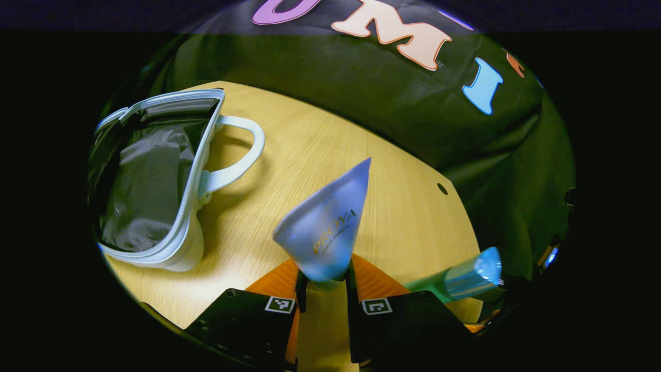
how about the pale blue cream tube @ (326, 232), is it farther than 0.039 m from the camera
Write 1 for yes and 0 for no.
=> 1
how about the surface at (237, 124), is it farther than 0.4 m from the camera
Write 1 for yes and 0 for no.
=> 0
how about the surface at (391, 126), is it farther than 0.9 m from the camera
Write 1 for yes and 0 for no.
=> 0
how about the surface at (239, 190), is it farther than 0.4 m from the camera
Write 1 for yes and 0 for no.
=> 0
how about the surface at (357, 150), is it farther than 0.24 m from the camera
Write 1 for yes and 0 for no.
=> 1
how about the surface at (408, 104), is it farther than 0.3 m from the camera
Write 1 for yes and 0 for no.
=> 1
